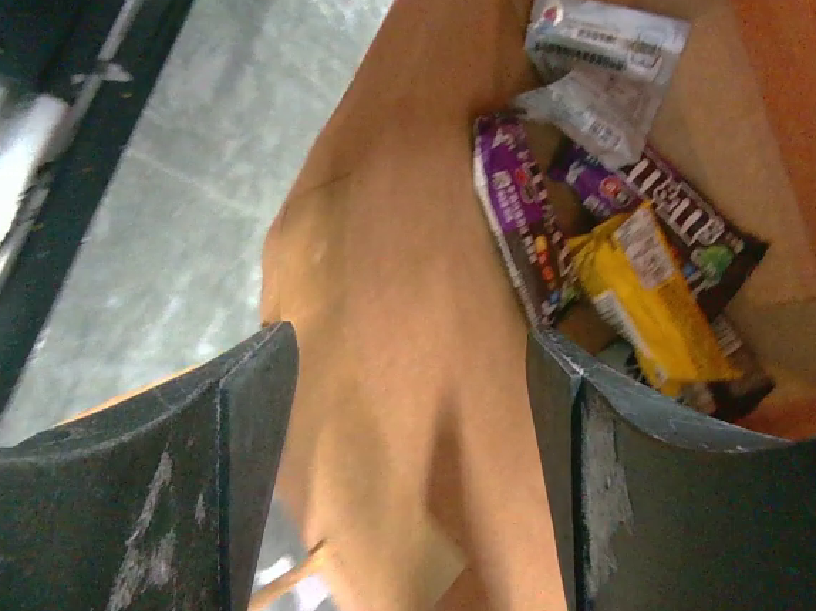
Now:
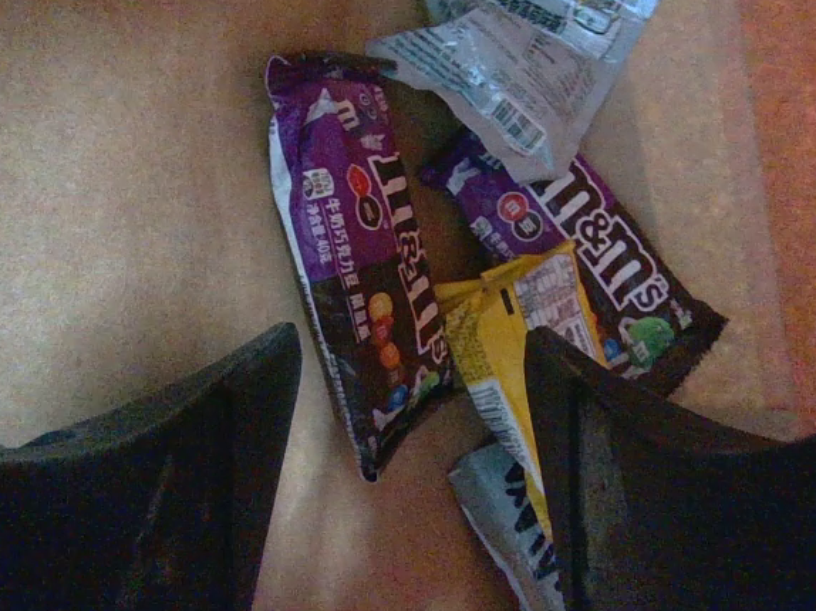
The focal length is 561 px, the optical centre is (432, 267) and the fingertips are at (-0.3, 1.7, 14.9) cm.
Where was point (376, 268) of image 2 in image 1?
[535, 223]
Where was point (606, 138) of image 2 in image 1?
[667, 132]
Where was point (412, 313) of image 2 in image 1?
[556, 250]
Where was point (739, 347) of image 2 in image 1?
[782, 261]
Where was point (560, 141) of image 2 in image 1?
[633, 139]
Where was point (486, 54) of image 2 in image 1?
[581, 96]
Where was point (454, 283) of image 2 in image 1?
[576, 237]
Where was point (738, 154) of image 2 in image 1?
[759, 131]
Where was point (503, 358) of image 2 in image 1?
[614, 277]
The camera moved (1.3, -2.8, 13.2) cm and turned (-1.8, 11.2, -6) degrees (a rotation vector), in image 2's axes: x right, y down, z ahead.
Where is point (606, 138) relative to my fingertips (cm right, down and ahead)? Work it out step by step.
Match in image 1: (667, 132)
Lens distortion: small
Without the rotation = (667, 132) rotated by (1.8, -11.2, 6) degrees = (560, 141)
Parallax in x = 560 - 606 = -46 px
Pixels from centre = 560 - 432 = 128 px
Depth = (focal length * move right - pixels from centre * move ahead) / parallax = (561 * 1.3 - 128 * 13.2) / (-46) = (729.3 - 1689.6) / (-46) = -960.3 / (-46) = 20.9 cm
Right of the camera = (x - centre x) * depth / focal length = (606 - 432) * 20.9 / 561 = 6.5 cm
Down from the camera = (y - centre y) * depth / focal length = (138 - 267) * 20.9 / 561 = -4.8 cm
Offset = (right, down, depth) - fingertips = (6.5, -4.8, 20.9) - (-0.3, 1.7, 14.9) = (6.8, -6.5, 6.0) cm
Between the fingers? no
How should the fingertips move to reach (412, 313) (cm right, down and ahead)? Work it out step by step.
Match in image 1: (556, 250)
Lens distortion: small
Without the rotation = (556, 250) rotated by (1.8, -11.2, 6) degrees = (447, 240)
Parallax in y = 240 - 313 = -73 px
Pixels from centre = 240 - 267 = -27 px
Depth = (focal length * move down - pixels from centre * move ahead) / parallax = (561 * (-2.8) - (-27) * 13.2) / (-73) = (-1570.8 - (-356.4)) / (-73) = -1214.4 / (-73) = 16.6 cm
Right of the camera = (x - centre x) * depth / focal length = (412 - 432) * 16.6 / 561 = -0.6 cm
Down from the camera = (y - centre y) * depth / focal length = (313 - 267) * 16.6 / 561 = 1.4 cm
Offset = (right, down, depth) - fingertips = (-0.6, 1.4, 16.6) - (-0.3, 1.7, 14.9) = (-0.3, -0.3, 1.7) cm
Between the fingers? maybe
